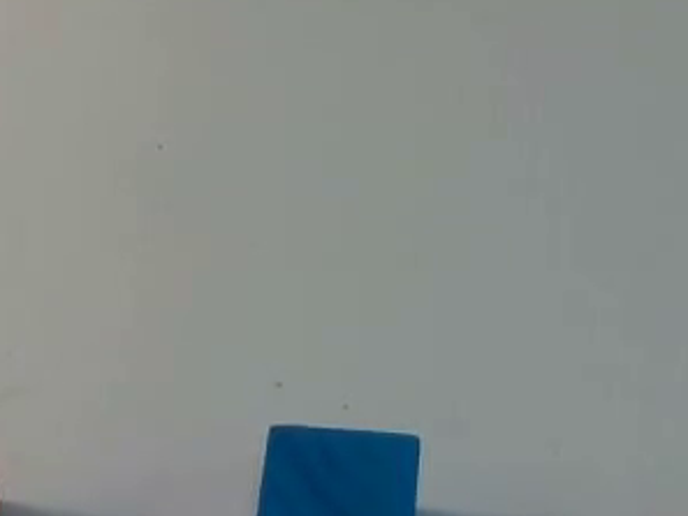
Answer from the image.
### What is the depth value of the spot at pixel (147,387)?
A: 52.0 cm
B: 33.5 cm
A

### Depth estimate for the spot at pixel (547,387), please.
A: 31.5 cm
B: 51.8 cm
B

### What's the camera's distance to the spot at pixel (19,454)?
A: 27.1 cm
B: 50.3 cm
B

